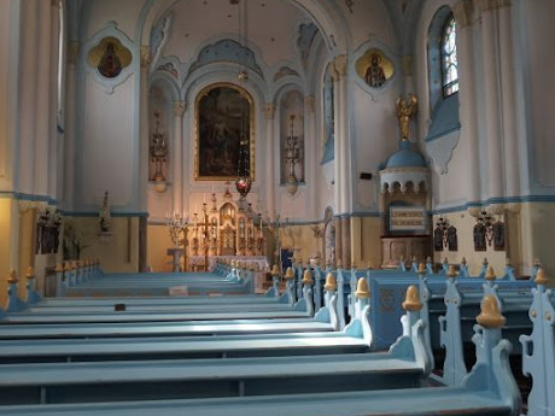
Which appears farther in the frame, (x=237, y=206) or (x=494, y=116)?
(x=237, y=206)

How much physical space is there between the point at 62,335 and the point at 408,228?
1263cm

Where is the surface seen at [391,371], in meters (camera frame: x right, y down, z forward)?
(0.58, 0.84, 3.17)

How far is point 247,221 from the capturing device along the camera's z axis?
71.3 ft

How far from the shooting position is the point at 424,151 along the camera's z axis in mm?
16108

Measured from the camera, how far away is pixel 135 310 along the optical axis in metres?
6.20

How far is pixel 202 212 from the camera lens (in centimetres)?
2235

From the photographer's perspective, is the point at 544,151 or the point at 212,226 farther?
the point at 212,226

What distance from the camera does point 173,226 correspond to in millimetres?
21302

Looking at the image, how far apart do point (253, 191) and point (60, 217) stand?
1104 centimetres

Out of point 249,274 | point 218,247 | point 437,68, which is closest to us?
point 249,274

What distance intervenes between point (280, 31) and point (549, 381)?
61.7 ft

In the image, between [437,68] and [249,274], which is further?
[437,68]

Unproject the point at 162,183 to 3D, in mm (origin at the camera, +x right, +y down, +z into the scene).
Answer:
(-4222, -885, 21945)

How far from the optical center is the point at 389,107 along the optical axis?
16959 mm

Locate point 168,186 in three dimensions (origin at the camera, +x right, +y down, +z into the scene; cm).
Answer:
(-408, -81, 2238)

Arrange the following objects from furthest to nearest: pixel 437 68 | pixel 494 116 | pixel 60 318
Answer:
1. pixel 437 68
2. pixel 494 116
3. pixel 60 318

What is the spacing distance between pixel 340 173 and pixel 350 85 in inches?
98.1

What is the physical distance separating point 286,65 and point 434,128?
878 cm

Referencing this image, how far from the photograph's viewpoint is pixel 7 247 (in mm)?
9571

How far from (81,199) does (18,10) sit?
20.3 feet

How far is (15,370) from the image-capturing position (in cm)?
309

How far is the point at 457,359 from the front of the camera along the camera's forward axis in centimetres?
513
